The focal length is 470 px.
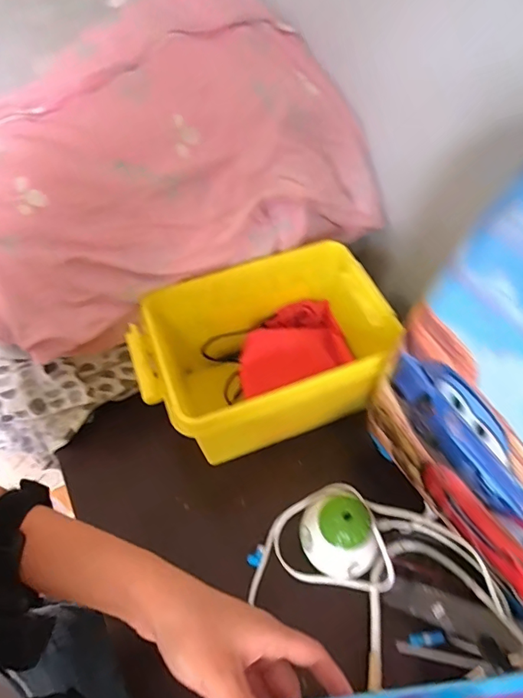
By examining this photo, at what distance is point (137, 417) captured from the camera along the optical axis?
0.717 m

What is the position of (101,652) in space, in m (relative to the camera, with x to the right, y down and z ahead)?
(-0.205, 0.389, 0.601)

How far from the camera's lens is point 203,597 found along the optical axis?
0.923ft

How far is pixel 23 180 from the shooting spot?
52.0 centimetres

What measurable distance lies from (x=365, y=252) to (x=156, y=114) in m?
0.394

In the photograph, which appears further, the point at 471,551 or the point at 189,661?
the point at 471,551

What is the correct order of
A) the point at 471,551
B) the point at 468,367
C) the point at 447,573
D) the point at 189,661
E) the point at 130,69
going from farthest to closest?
1. the point at 130,69
2. the point at 447,573
3. the point at 471,551
4. the point at 468,367
5. the point at 189,661

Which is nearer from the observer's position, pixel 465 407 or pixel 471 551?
pixel 465 407

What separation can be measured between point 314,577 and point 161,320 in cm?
35.6

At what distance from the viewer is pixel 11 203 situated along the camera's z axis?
51.3cm

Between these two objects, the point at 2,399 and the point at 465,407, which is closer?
the point at 465,407

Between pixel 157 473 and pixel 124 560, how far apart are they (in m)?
0.462

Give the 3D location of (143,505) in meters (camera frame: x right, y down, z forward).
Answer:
(-0.182, 0.241, 0.724)

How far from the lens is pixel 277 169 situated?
564 millimetres

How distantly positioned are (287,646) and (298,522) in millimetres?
275

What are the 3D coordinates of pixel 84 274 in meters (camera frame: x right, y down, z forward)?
(-0.200, -0.084, 0.527)

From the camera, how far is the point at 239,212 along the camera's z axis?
0.557 meters

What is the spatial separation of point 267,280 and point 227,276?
56 mm

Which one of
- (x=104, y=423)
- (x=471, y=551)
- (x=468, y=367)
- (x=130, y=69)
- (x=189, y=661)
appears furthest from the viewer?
(x=104, y=423)

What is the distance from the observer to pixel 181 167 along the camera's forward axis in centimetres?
55.3

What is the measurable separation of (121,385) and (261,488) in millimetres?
265

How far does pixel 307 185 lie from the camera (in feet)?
1.877

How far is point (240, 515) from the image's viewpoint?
2.359 feet
